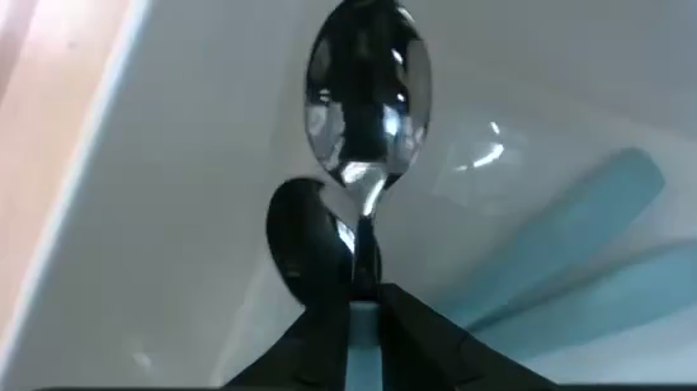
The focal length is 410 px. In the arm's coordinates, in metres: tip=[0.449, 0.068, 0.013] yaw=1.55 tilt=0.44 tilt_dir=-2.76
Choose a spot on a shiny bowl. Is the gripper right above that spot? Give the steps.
Shiny bowl: pixel (368, 94)
Where the gripper would land: (370, 298)
Error right in the picture: about 0.003 m
Error up in the picture: about 0.051 m
Picture right, in the arm's axes = (cos(yaw), sin(yaw)) = (cos(1.55), sin(1.55)) = (0.021, 1.000)
Picture up, in the arm's axes = (-sin(yaw), cos(yaw)) = (-1.000, 0.021)
Move = error right * picture right + error up * picture up = 0.003 * (0.021, 1.000) + 0.051 * (-1.000, 0.021) = (-0.051, 0.004) m
New position = tip + move = (0.449, 0.068) + (-0.051, 0.004) = (0.398, 0.072) m
Distance to move = sqrt((-0.051)^2 + 0.004^2) = 0.051 m
Lined up (within 0.02 m)? 0.051 >= 0.02, so no
